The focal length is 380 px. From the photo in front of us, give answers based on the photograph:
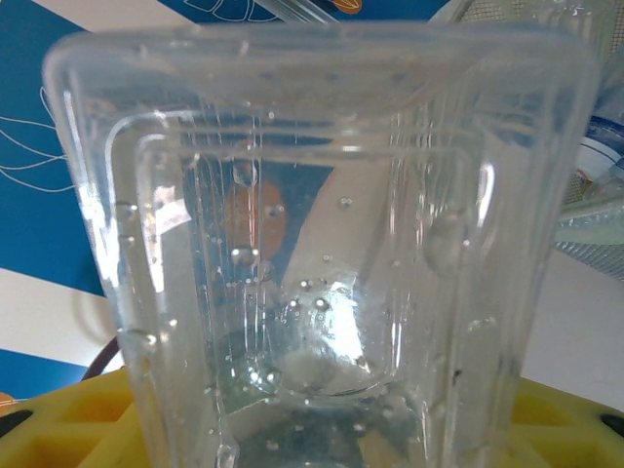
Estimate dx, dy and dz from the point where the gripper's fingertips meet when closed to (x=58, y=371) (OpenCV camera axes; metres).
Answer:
(-0.401, 0.185, 0.507)

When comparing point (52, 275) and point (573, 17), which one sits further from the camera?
point (52, 275)

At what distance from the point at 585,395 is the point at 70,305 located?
2.308ft

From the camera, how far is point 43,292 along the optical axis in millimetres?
602

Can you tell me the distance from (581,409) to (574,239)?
0.142m

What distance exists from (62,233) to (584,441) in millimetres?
713

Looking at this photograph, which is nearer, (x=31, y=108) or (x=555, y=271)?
(x=555, y=271)

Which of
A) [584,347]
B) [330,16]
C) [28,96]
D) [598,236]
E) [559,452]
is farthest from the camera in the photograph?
[330,16]

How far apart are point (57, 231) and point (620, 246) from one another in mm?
705

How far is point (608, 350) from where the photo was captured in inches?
14.76

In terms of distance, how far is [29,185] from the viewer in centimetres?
59.3

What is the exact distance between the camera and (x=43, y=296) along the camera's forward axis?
601mm

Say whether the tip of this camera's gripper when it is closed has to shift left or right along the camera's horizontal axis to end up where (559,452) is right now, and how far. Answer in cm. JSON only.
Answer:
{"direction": "right", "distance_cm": 3.7}

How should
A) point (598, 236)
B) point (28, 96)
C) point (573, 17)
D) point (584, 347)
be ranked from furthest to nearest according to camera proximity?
point (28, 96)
point (584, 347)
point (573, 17)
point (598, 236)

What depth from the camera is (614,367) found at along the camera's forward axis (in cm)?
36.6

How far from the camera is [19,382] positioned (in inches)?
22.86

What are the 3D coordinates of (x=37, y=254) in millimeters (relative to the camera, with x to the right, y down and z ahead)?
(-431, 33, 600)

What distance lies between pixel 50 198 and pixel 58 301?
166 millimetres

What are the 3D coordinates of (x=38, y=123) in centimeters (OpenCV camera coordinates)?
(-42.3, -17.2, 59.0)

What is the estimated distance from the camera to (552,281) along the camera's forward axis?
17.63 inches

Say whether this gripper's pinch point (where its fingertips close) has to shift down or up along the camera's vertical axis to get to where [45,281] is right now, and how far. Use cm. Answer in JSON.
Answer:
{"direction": "down", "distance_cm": 4.1}

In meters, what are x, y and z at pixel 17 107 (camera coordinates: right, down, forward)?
(-0.447, -0.193, 0.578)

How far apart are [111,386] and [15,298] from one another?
2.195ft

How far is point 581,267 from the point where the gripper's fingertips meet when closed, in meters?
0.448

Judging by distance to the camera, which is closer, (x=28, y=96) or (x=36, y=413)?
(x=36, y=413)

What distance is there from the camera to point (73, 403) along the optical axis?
0.066 metres

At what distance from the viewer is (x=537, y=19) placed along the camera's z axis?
311 mm
